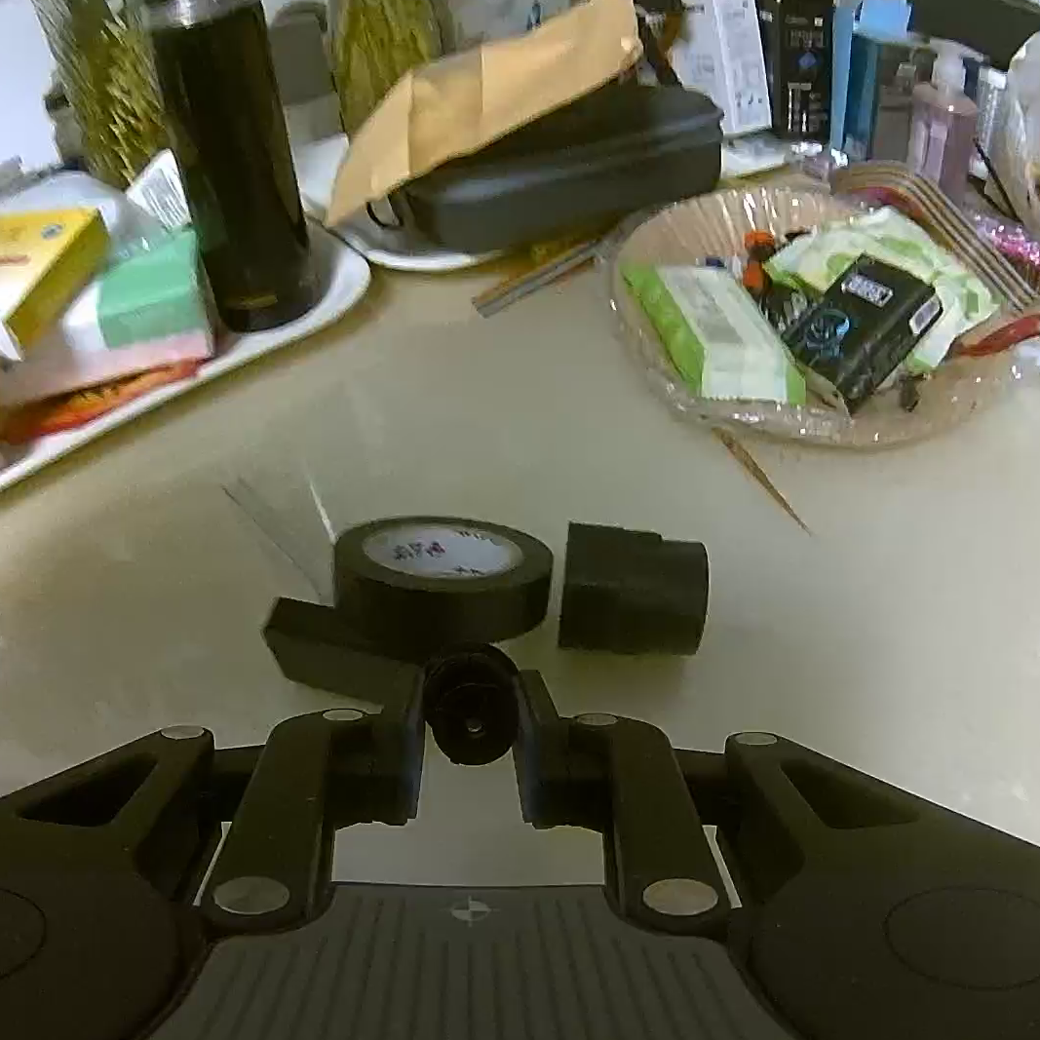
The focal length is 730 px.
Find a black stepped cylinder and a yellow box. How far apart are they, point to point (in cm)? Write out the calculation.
Black stepped cylinder: at (633, 591), depth ≈ 22.0 cm
Yellow box: at (1, 278), depth ≈ 31.3 cm
Difference in the image plane ≈ 33.2 cm
Depth difference = 31.3 - 22.0 = 9.3 cm
Straight-line distance = √(difference in the image plane² + depth difference²) = √(33.2² + 9.3²) = 34.5 cm
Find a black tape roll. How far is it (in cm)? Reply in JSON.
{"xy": [443, 581], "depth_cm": 21.7}
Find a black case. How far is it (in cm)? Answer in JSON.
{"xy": [575, 167], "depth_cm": 37.3}
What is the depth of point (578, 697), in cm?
23.9
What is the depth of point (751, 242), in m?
0.406
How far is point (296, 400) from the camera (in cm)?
36.8
